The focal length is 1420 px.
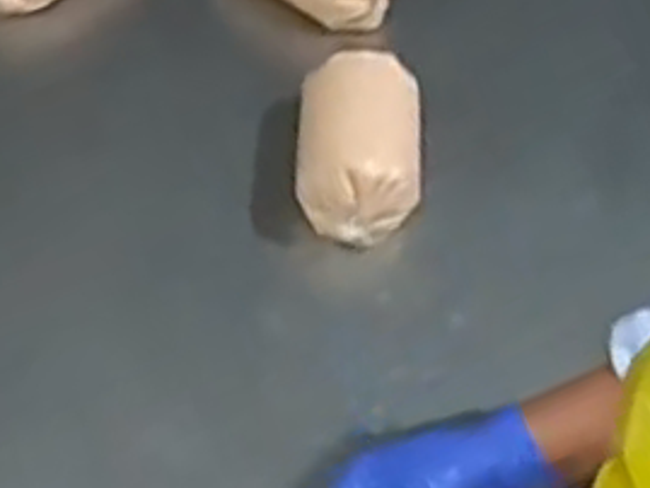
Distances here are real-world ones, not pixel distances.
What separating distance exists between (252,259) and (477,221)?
17.2cm

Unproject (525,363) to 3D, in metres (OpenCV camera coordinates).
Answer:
(0.135, 0.081, 0.982)

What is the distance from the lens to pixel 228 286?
1.048m

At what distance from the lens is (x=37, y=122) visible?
1.250 meters

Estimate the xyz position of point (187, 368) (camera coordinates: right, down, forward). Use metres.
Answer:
(-0.096, 0.087, 0.983)

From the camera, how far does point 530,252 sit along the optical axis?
105.5cm

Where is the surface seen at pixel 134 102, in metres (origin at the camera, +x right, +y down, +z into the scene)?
(-0.172, -0.127, 1.261)

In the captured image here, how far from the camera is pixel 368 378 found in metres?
0.991

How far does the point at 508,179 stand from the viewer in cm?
110.3

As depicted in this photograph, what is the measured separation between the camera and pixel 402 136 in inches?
42.90

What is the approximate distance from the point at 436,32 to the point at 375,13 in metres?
0.100

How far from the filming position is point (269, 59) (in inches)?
49.32

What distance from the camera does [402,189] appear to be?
1056 mm

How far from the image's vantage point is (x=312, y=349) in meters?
1.011

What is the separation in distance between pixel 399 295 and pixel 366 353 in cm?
6.4
